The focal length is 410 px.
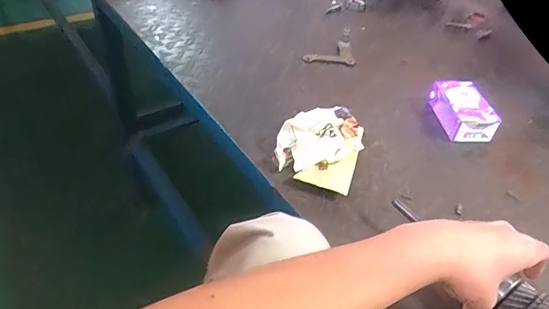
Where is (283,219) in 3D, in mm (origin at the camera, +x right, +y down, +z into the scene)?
(9, 59, 368)

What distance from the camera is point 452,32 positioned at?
0.890m

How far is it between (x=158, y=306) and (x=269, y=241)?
0.109 m

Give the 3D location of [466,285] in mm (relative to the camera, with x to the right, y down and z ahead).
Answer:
(149, 102, 317)

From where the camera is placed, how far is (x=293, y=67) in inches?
28.44

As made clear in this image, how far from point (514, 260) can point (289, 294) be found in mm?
193

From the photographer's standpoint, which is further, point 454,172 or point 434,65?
point 434,65

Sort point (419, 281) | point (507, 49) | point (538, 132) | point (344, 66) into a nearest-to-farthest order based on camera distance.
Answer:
1. point (419, 281)
2. point (538, 132)
3. point (344, 66)
4. point (507, 49)

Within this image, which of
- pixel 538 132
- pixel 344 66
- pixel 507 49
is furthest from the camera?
pixel 507 49

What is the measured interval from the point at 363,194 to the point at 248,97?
0.849ft

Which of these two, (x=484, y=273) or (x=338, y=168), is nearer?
(x=484, y=273)

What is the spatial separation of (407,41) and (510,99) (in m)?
0.246

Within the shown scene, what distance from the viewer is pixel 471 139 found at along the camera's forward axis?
60.2 centimetres

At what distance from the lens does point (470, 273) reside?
12.32 inches

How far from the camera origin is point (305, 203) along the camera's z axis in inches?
19.49

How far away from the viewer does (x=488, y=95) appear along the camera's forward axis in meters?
0.704

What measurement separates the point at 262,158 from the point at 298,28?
384mm

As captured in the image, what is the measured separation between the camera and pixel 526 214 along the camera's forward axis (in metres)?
0.515

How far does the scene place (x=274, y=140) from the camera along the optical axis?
0.560m

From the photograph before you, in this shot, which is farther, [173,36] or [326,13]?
[326,13]

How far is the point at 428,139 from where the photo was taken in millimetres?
600

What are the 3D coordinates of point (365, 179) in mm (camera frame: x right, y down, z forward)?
(117, 32, 527)

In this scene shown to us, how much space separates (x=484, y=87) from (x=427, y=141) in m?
0.222
